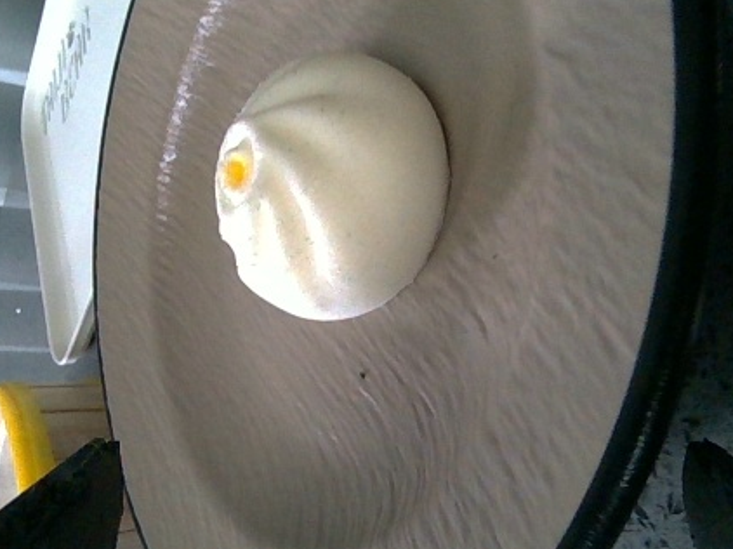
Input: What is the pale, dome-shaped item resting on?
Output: A round, greyish-brown dish with a dark rim
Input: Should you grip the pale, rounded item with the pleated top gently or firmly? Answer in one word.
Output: Gently
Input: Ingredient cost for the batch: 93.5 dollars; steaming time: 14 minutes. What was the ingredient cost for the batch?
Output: 93.5 dollars
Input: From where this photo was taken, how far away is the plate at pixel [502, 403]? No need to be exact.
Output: 111 millimetres
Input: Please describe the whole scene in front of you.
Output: A single cream-coloured bun with a pleated top and an orange-yellow spot sits on a round, greyish-brown dish with a dark rim. Part of a white tray with printed lettering shows at the upper left, and a yellow-edged object is at the lower left. Dark gripper fingers are visible at the lower edges of the view.
